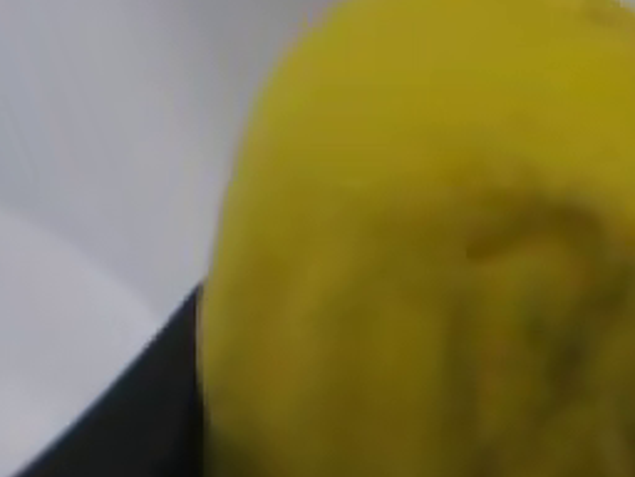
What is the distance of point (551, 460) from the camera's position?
0.296 ft

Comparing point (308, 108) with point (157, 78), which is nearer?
point (308, 108)

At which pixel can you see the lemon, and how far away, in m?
(479,448), 0.090 m

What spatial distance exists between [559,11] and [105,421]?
4.6cm

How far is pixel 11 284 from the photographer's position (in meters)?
0.145

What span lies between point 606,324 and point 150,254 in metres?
0.064

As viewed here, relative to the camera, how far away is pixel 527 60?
92 millimetres

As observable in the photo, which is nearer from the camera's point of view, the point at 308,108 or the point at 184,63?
the point at 308,108

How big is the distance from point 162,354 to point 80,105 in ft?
0.136

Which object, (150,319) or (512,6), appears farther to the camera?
(150,319)

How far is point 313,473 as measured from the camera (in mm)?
92

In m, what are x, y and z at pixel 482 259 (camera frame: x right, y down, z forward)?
(0.012, 0.002, 0.090)

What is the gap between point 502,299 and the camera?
8.9 centimetres

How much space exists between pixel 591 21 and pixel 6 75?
0.219 feet

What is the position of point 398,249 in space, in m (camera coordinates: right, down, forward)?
(0.006, 0.001, 0.090)

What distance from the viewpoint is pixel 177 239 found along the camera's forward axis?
0.139 metres

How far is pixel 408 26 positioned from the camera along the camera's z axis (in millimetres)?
96

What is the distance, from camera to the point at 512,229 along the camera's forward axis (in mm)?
89
